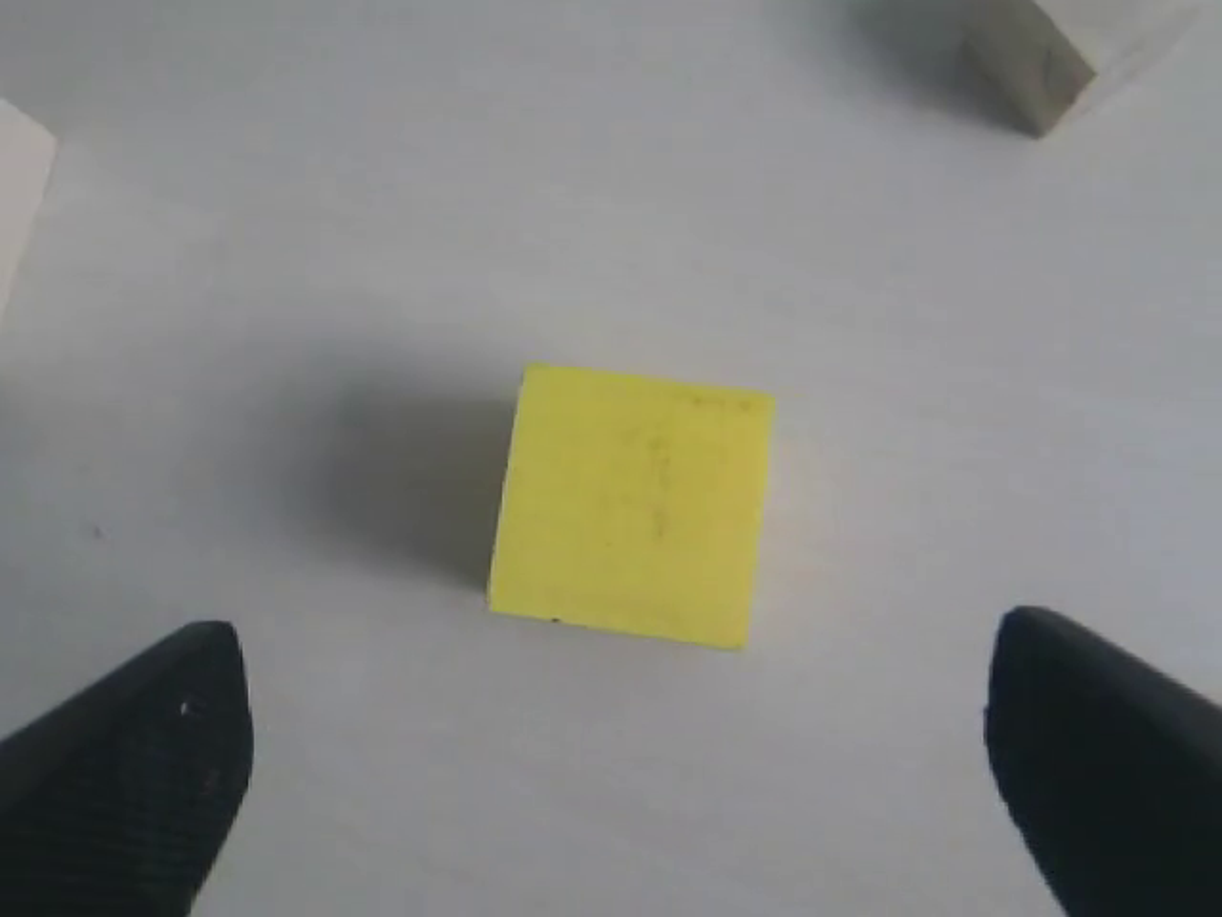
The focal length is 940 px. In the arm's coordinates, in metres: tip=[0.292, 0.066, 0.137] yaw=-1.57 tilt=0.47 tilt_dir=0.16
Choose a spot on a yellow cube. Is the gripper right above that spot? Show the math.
Yellow cube: pixel (638, 476)
Spot straight below the gripper: (637, 615)
Offset right in the picture ≈ 0.000 m
Offset up in the picture ≈ 0.032 m
Picture right, in the arm's axes = (cos(yaw), sin(yaw)) = (cos(-1.57), sin(-1.57)) = (0.001, -1.000)
Picture up, in the arm's axes = (-sin(yaw), cos(yaw)) = (1.000, 0.001)
Move = offset right × picture right + offset up × picture up = 0.000 × (0.001, -1.000) + 0.032 × (1.000, 0.001) = (0.032, 0.000) m
New position = tip + move = (0.292, 0.066) + (0.032, 0.000) = (0.324, 0.066) m
Length of the move = √(0.032² + 0.000²) = 0.032 m
Lined up (within 0.02 m)? 0.032 ≥ 0.02, so no
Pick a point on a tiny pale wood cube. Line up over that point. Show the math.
Tiny pale wood cube: pixel (1058, 56)
Spot straight below the gripper: (637, 615)
Offset right in the picture ≈ 0.112 m
Offset up in the picture ≈ 0.151 m
Picture right, in the arm's axes = (cos(yaw), sin(yaw)) = (cos(-1.57), sin(-1.57)) = (0.001, -1.000)
Picture up, in the arm's axes = (-sin(yaw), cos(yaw)) = (1.000, 0.001)
Move = offset right × picture right + offset up × picture up = 0.112 × (0.001, -1.000) + 0.151 × (1.000, 0.001) = (0.151, -0.112) m
New position = tip + move = (0.292, 0.066) + (0.151, -0.112) = (0.443, -0.046) m
Length of the move = √(0.151² + (-0.112)²) = 0.188 m
Lined up already (within 0.02 m)? 0.188 ≥ 0.02, so no
